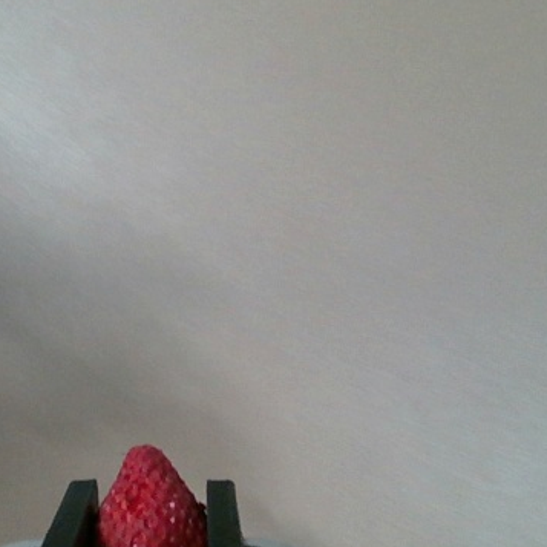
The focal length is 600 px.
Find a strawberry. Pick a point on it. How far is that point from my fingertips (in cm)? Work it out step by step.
Where the fingertips would meet: pixel (151, 512), depth ≈ 16.4 cm
Strawberry: pixel (150, 535), depth ≈ 13.3 cm
Forward = object depth - fingertip depth = 13.3 - 16.4 = -3.1 cm
Right of the fingertips ≈ 0.2 cm
Down from the fingertips ≈ -0.6 cm
Total distance = sqrt(forward^2 + right^2 + down^2) = sqrt((-3.1)^2 + 0.2^2 + (-0.6)^2) = 3.2 cm
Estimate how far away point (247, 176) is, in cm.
23.7
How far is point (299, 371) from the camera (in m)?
0.226
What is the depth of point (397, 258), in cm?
22.6
